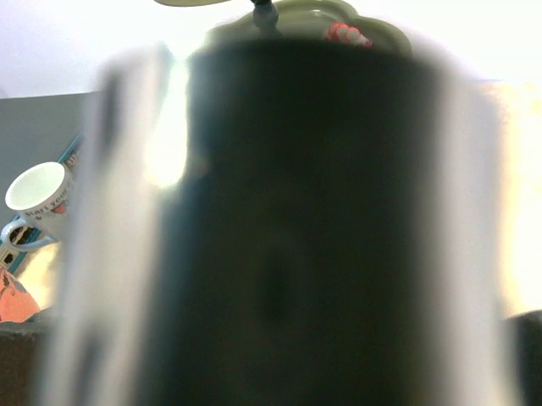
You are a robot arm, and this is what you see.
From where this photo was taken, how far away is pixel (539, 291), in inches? 12.3
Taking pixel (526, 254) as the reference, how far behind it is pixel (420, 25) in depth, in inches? 6.3
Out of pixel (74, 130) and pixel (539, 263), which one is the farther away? pixel (74, 130)
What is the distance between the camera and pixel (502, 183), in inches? 15.4
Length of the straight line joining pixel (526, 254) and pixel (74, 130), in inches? 22.4
